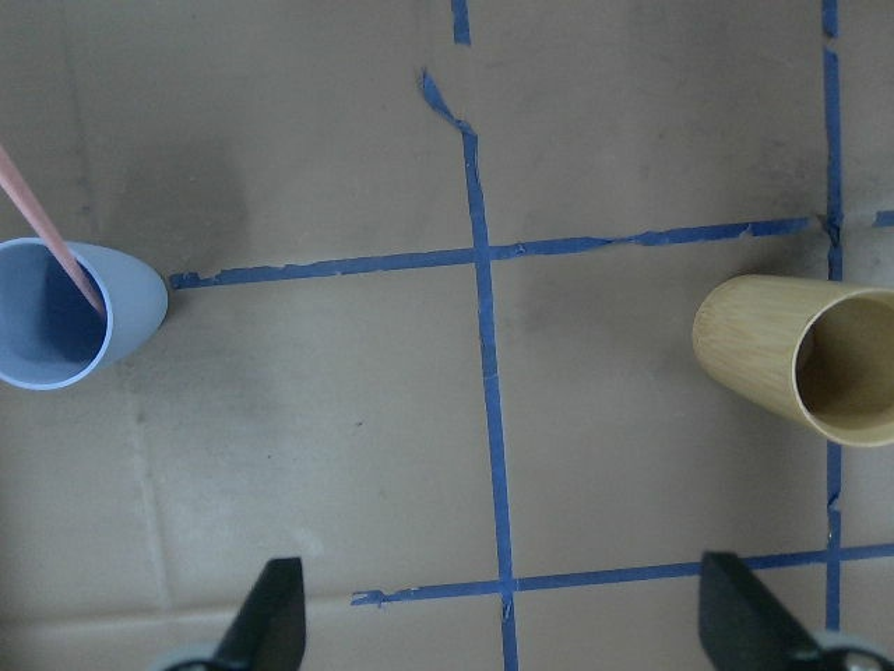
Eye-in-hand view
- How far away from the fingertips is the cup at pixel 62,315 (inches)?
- ~14.0 in.
